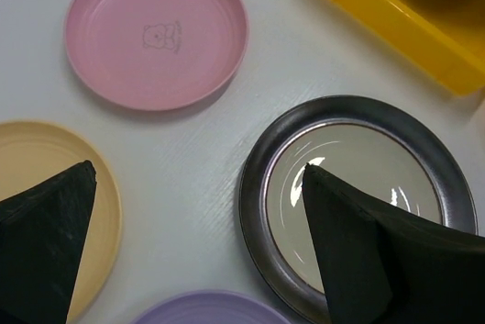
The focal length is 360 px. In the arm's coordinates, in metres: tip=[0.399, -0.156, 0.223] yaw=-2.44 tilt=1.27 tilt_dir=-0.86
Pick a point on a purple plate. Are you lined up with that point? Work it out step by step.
Purple plate: pixel (198, 319)
Spot straight below the gripper: (210, 234)
Gap right in the image ≈ -0.012 m
Gap up in the image ≈ -0.073 m
Image right, in the arm's axes = (cos(yaw), sin(yaw)) = (cos(-2.44), sin(-2.44)) = (-0.764, -0.645)
Image up, in the arm's axes = (-sin(yaw), cos(yaw)) = (0.645, -0.764)
Move = gap right * image right + gap up * image up = -0.012 * (-0.764, -0.645) + (-0.073) * (0.645, -0.764) = (-0.038, 0.064) m
Target = tip + move = (0.399, -0.156) + (-0.038, 0.064) = (0.361, -0.092) m
Distance to move = sqrt((-0.038)^2 + 0.064^2) = 0.074 m
Lined up (within 0.02 m)? 0.074 >= 0.02, so no
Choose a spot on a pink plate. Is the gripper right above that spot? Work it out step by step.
Pink plate: pixel (157, 24)
Spot straight below the gripper: (210, 234)
Gap right in the image ≈ -0.062 m
Gap up in the image ≈ 0.230 m
Image right, in the arm's axes = (cos(yaw), sin(yaw)) = (cos(-2.44), sin(-2.44)) = (-0.764, -0.645)
Image up, in the arm's axes = (-sin(yaw), cos(yaw)) = (0.645, -0.764)
Move = gap right * image right + gap up * image up = -0.062 * (-0.764, -0.645) + 0.230 * (0.645, -0.764) = (0.196, -0.136) m
Target = tip + move = (0.399, -0.156) + (0.196, -0.136) = (0.595, -0.292) m
Distance to move = sqrt(0.196^2 + (-0.136)^2) = 0.239 m
Lined up (within 0.02 m)? 0.239 >= 0.02, so no
